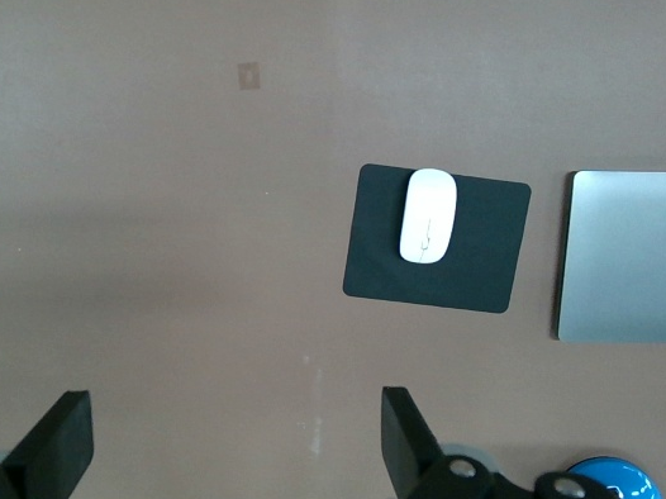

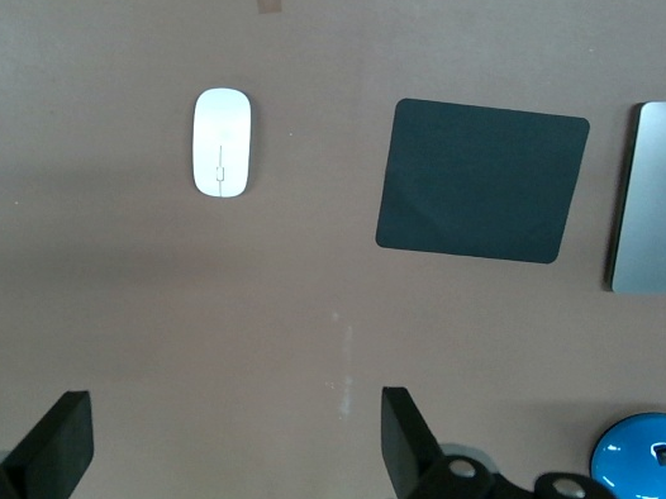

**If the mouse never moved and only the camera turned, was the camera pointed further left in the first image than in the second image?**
yes

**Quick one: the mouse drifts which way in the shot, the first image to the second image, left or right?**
left

